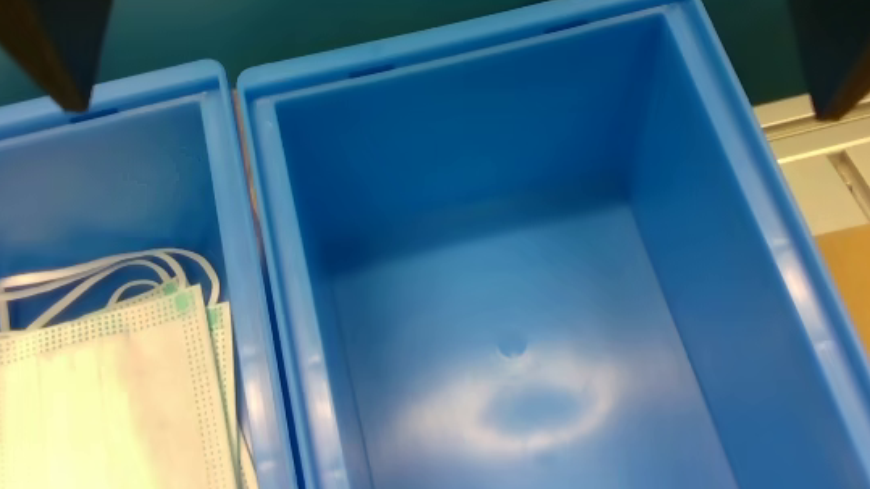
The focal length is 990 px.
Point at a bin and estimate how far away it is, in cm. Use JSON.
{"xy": [549, 284], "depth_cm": 40.7}
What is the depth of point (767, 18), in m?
0.62
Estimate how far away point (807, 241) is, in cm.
28.1
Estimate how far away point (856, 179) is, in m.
0.46
